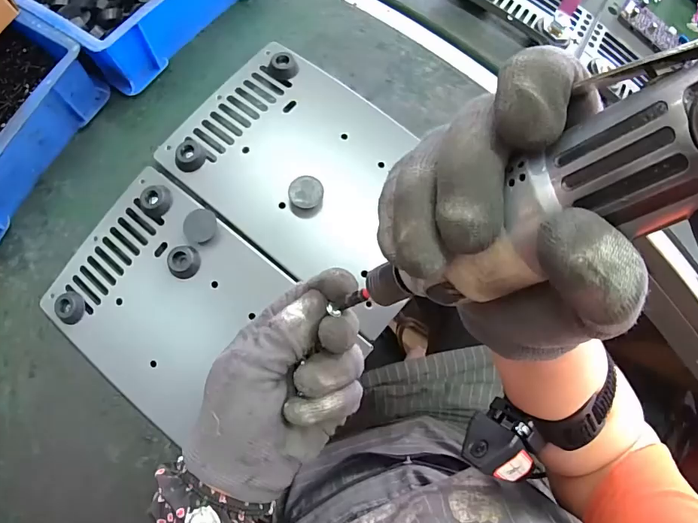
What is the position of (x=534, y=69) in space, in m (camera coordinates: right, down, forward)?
(0.053, -0.055, 0.115)

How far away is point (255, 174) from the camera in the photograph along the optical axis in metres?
0.350

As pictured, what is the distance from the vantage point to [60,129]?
34.4cm

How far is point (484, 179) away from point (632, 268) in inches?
1.88

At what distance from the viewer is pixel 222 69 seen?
1.276 ft

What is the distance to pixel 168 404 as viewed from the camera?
311mm

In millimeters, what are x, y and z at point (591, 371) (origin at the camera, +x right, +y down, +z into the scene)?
(140, 57, 233)

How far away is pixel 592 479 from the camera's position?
0.257 m

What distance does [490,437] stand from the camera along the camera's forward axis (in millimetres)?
245

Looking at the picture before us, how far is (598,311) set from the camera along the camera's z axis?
11.2 cm

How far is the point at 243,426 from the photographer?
0.214m

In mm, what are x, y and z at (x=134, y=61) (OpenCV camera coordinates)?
(-181, -183, 350)

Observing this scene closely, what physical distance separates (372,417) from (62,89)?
469mm

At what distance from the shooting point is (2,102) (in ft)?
1.105
